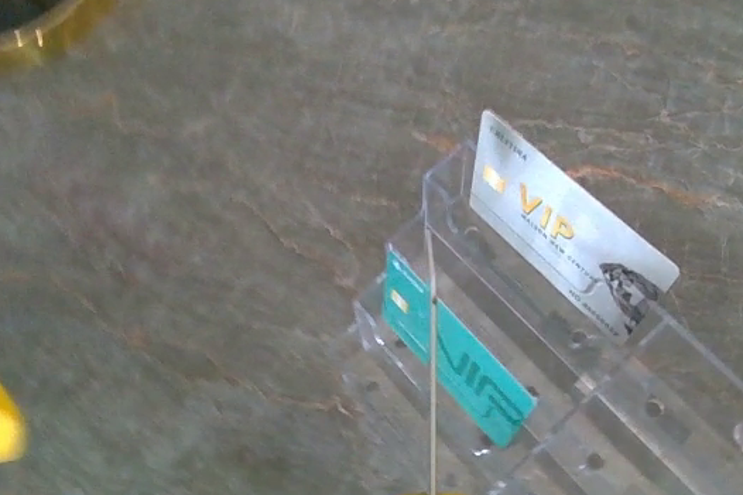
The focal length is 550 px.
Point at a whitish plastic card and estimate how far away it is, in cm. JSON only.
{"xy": [575, 241], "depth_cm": 19.2}
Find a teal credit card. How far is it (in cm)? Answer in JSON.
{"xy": [483, 388], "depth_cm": 22.5}
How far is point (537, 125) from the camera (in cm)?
32.9
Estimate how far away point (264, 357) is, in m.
0.30
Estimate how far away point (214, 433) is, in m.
0.29
